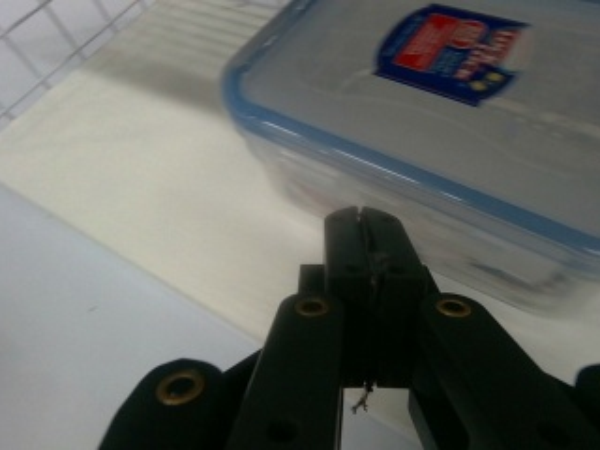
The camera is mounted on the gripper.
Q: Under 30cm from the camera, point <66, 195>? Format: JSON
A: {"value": true}
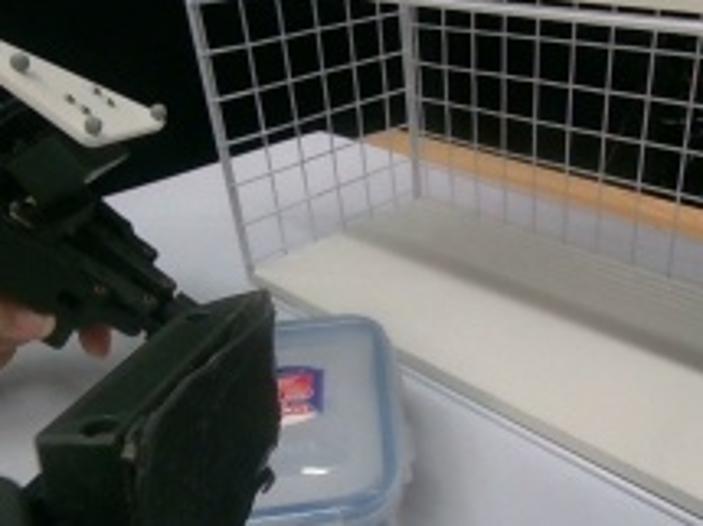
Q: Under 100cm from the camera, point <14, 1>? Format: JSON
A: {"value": true}
